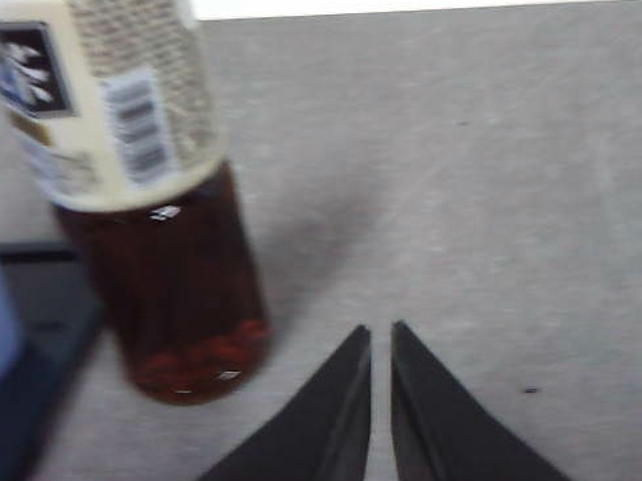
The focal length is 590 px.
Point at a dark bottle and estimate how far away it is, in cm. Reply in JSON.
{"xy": [124, 136], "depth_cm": 18.7}
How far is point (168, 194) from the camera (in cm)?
20.3
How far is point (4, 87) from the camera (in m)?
0.176
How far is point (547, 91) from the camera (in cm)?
48.9
